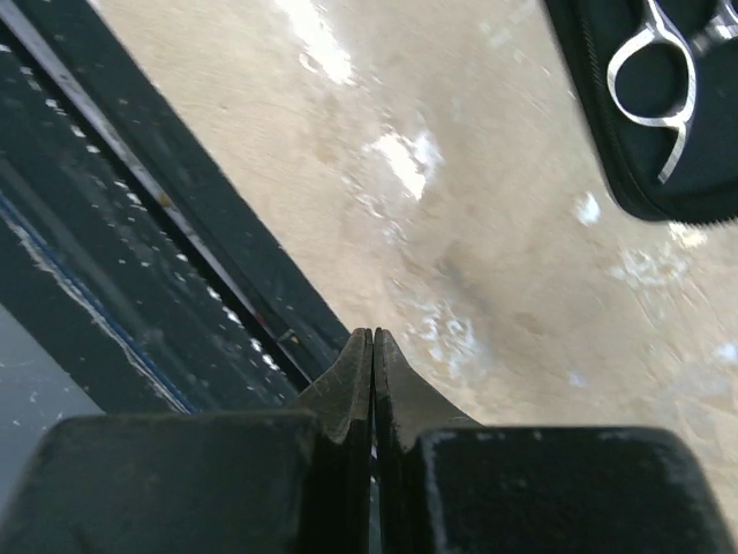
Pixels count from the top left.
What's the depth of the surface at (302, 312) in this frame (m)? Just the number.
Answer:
0.206
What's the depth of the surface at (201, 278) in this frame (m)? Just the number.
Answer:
0.207
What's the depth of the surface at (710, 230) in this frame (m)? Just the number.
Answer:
0.152
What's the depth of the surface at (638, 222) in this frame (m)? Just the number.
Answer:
0.157
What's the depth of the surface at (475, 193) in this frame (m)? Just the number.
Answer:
0.166
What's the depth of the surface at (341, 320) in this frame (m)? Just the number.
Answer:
0.201
